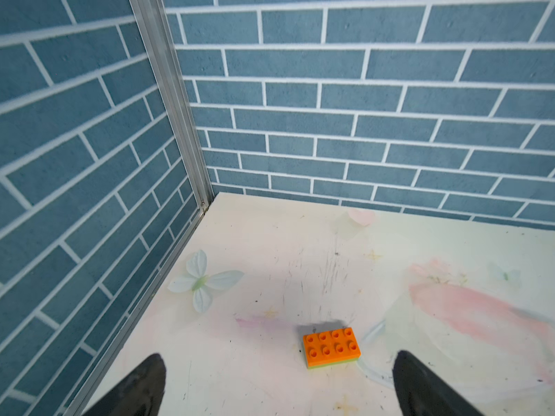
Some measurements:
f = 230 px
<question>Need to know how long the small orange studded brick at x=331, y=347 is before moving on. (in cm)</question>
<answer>about 6.4 cm</answer>
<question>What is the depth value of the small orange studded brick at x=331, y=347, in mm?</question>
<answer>about 284 mm</answer>
